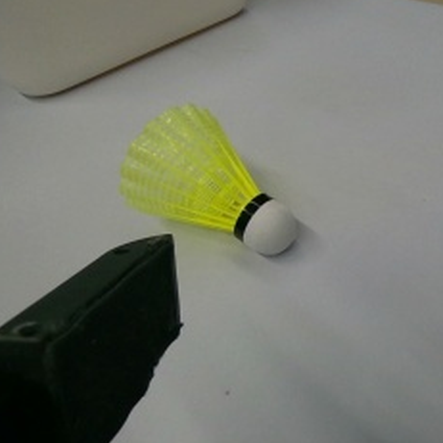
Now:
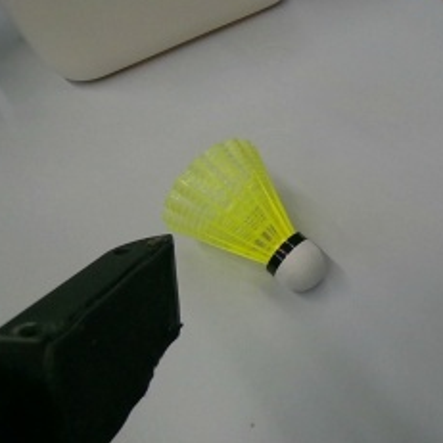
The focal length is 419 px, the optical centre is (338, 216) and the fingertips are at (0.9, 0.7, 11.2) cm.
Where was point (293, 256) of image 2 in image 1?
[259, 216]
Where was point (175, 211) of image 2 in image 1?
[132, 180]
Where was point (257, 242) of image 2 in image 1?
[223, 207]
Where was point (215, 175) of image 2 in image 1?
[172, 138]
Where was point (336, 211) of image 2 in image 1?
[305, 181]
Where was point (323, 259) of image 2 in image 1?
[293, 222]
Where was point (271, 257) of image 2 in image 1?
[237, 220]
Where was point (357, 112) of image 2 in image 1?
[322, 95]
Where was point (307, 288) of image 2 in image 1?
[278, 251]
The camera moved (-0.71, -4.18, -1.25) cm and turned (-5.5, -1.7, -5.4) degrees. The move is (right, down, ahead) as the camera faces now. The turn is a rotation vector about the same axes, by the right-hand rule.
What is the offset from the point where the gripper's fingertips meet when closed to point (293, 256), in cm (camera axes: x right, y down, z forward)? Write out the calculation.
Same point in image 1: (259, 216)
Lens distortion: small
Without the rotation = (259, 216) rotated by (5.5, 1.7, 5.4) degrees = (274, 169)
Parallax in y = 169 - 256 = -87 px
Pixels from centre = 169 - 216 = -47 px
Depth = (focal length × move down - pixels from centre × move ahead) / parallax = (419 × (-4.18) - (-47) × (-1.25)) / (-87) = (-1751.42 - 58.75) / (-87) = -1810.17 / (-87) = 20.8 cm
Right of the camera = (x - centre x) × depth / focal length = (293 - 338) × 20.8 / 419 = -2.2 cm
Down from the camera = (y - centre y) × depth / focal length = (256 - 216) × 20.8 / 419 = 2.0 cm
From the fingertips = (right, down, depth) - fingertips = (-2.2, 2.0, 20.8) - (0.9, 0.7, 11.2) = (-3.1, 1.3, 9.6) cm
If I closed now, would that point be between the fingertips? no
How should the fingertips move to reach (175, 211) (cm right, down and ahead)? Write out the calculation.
Same point in image 1: (132, 180)
Lens distortion: small
Without the rotation = (132, 180) rotated by (5.5, 1.7, 5.4) degrees = (150, 121)
Parallax in y = 121 - 211 = -90 px
Pixels from centre = 121 - 216 = -95 px
Depth = (focal length × move down - pixels from centre × move ahead) / parallax = (419 × (-4.18) - (-95) × (-1.25)) / (-90) = (-1751.42 - 118.75) / (-90) = -1870.17 / (-90) = 20.8 cm
Right of the camera = (x - centre x) × depth / focal length = (175 - 338) × 20.8 / 419 = -8.1 cm
Down from the camera = (y - centre y) × depth / focal length = (211 - 216) × 20.8 / 419 = -0.2 cm
From the fingertips = (right, down, depth) - fingertips = (-8.1, -0.2, 20.8) - (0.9, 0.7, 11.2) = (-9.0, -0.9, 9.6) cm
If I closed now, would that point be between the fingertips? no
